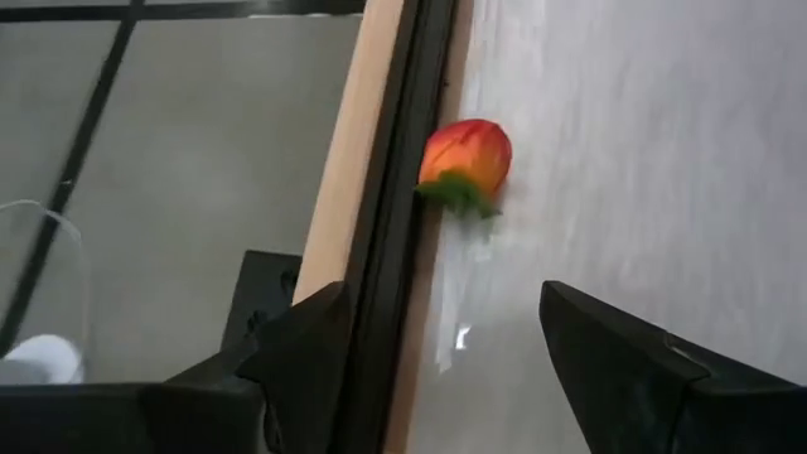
Left or right: where is the black rail located at x=401, y=213 relative to the jaws? Tell me briefly.
Left for the black rail located at x=401, y=213.

What is the two-direction offset between the gripper axis and the green stalk located at x=459, y=194? Tell me briefly.
The move is 0.3in right and 0.7in up.

From what the wrist cam shows, up or down to be dead-on the black rail located at x=401, y=213? Tell me briefly.
Up, in its own frame.

I need the approach-axis distance from the fingertips to the green stalk located at x=459, y=194. Tell me briefly.
1.6in in the pointing direction.

How far forward must the end effector still travel before its fingertips draw even with the black rail located at x=401, y=213? Tell me briefly.
1.5in.

